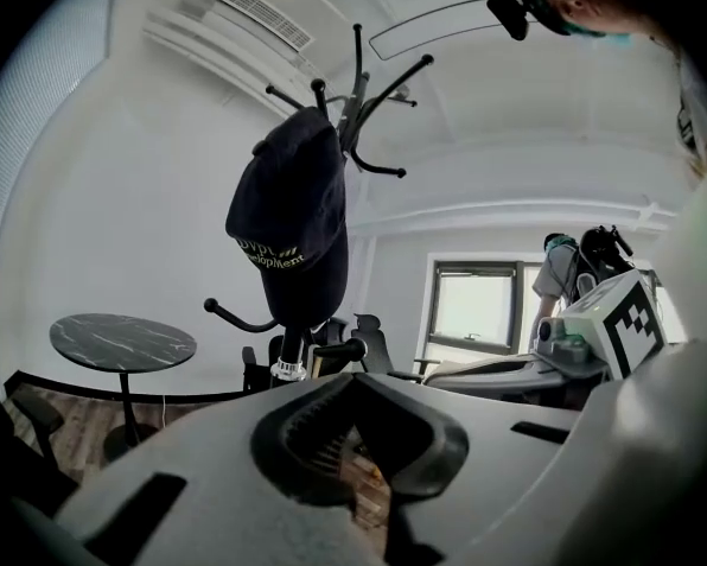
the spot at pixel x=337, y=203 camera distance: 0.2 m
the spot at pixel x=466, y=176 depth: 1.6 m
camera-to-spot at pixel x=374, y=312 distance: 2.0 m
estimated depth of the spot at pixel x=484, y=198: 1.2 m
